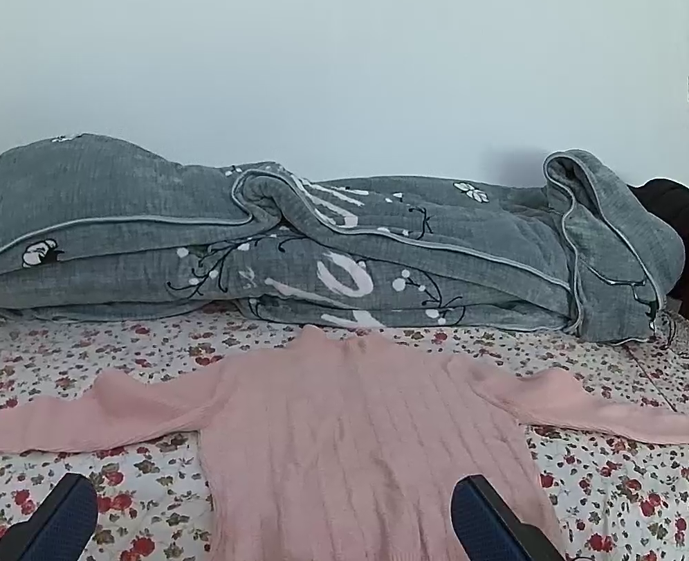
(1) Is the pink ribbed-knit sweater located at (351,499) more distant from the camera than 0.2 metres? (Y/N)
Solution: Y
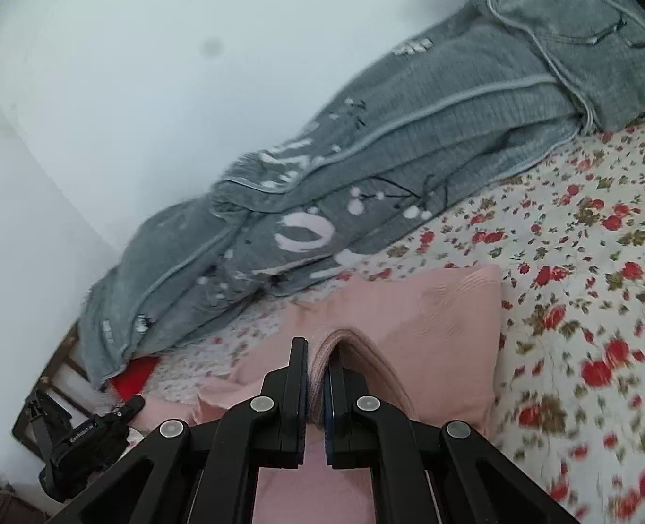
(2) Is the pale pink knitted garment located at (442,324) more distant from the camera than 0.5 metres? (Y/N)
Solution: N
